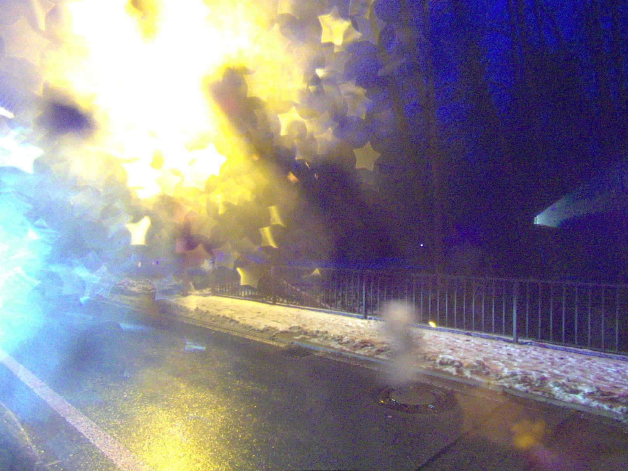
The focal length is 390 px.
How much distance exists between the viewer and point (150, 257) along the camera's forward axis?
46.3 meters

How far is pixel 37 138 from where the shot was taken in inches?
1583

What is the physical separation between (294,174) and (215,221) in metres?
60.2

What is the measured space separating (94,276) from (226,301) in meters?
9.76

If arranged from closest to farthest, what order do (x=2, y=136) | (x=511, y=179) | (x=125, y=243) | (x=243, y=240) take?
(x=511, y=179) < (x=2, y=136) < (x=125, y=243) < (x=243, y=240)

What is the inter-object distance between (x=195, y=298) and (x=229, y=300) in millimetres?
1123

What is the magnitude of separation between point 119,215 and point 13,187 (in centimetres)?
1622

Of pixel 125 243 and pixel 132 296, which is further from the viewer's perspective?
pixel 125 243

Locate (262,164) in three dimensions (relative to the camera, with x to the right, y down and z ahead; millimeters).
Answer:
(-1992, -2705, 15463)

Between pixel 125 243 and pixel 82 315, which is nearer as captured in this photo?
pixel 82 315

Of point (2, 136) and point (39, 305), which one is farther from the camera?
point (2, 136)

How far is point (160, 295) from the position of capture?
39.0 ft

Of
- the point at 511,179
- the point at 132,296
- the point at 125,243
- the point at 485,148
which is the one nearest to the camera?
the point at 132,296

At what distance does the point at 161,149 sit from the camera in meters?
16.3

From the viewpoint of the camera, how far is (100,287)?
1433 centimetres

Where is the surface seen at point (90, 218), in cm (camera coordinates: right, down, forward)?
(-4335, -325, 7816)

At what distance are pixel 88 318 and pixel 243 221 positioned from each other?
68.8 metres

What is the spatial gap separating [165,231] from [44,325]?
1766 inches

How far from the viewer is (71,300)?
11193mm

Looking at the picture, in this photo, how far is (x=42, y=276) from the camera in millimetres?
19703

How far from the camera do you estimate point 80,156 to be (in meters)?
76.8

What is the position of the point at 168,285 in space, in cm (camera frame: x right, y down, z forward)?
(-515, 174, 1418)

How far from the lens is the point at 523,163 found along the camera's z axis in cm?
2088
